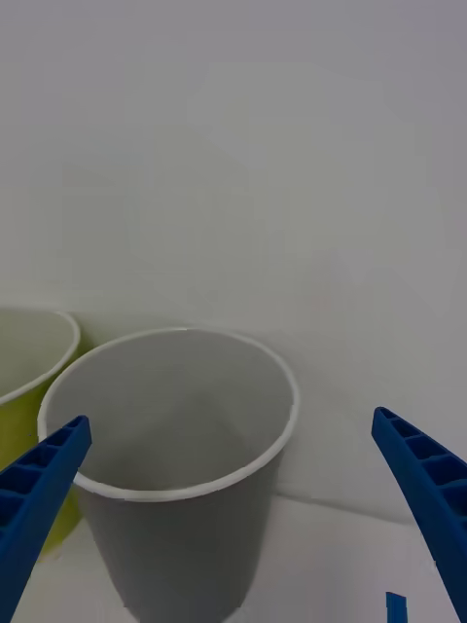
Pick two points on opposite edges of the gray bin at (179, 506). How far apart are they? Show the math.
Actual size ≈ 26.1 cm
Edge pixels: (119, 594), (191, 329)
Apparent size = √((191 − 119)² + (594 − 329)²) = 275 px
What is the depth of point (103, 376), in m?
0.37
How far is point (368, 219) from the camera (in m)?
0.32
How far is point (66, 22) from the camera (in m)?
0.32
